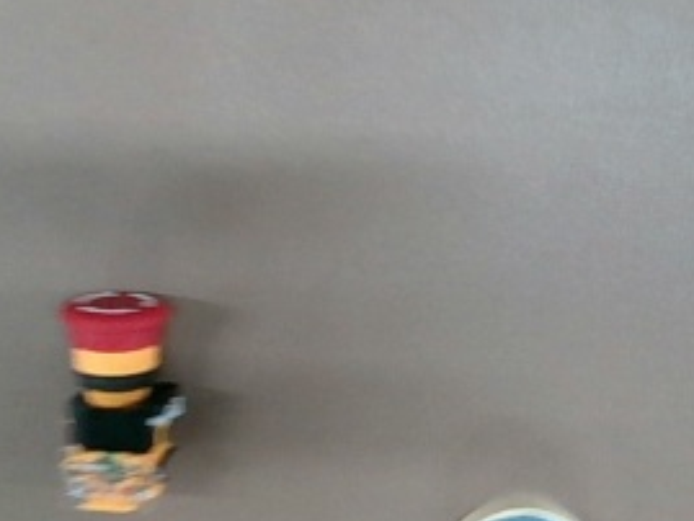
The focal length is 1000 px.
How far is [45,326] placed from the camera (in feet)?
1.287

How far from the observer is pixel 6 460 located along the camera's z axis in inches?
15.79

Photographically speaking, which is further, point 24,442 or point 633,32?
point 24,442

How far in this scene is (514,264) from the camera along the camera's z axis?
37.4 centimetres

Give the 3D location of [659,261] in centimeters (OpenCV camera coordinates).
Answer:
(11.8, 0.0, 36.9)

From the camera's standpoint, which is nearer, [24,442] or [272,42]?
[272,42]

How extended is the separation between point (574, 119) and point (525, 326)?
7.9cm

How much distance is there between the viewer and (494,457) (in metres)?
0.385

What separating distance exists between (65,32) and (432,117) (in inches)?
5.47

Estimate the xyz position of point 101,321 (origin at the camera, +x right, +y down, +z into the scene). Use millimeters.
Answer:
(-86, 22, 358)

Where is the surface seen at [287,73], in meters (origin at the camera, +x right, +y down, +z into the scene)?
(-0.021, -0.069, 0.372)

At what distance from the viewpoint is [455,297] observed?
37.8cm

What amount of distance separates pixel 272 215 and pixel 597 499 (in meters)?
0.168

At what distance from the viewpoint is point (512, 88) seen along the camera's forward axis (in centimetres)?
36.6

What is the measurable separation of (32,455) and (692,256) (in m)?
0.268

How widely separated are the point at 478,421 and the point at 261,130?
13.8cm

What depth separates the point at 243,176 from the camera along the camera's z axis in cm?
37.8

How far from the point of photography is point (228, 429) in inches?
15.45

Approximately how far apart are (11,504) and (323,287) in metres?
0.154

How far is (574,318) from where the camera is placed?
0.375 metres
